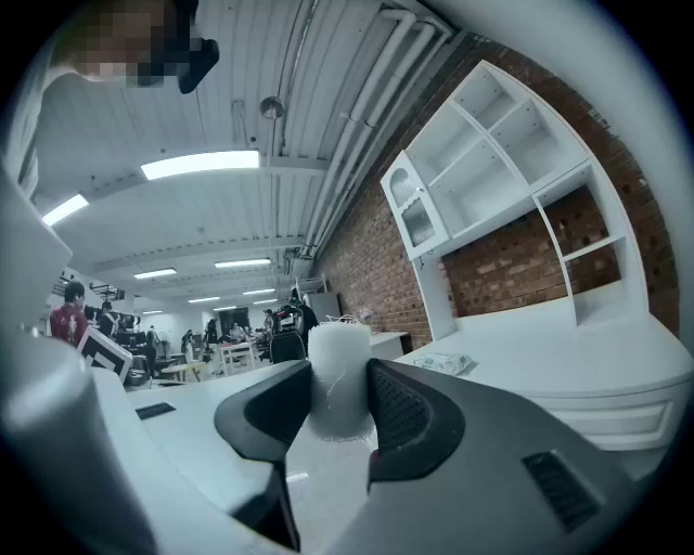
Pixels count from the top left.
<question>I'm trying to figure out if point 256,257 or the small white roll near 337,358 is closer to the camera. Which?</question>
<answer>The small white roll near 337,358</answer>
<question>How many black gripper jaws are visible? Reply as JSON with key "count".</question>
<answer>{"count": 2}</answer>
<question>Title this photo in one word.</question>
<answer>Workspace</answer>
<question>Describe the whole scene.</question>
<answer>A gripper holds a white cylindrical object in a large indoor room with bright ceiling lights. On the right, a white desk with shelves stands against a brick wall. People and equipment can be seen in the background on the left.</answer>
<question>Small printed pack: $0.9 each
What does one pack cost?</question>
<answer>One pack costs $0.9.</answer>
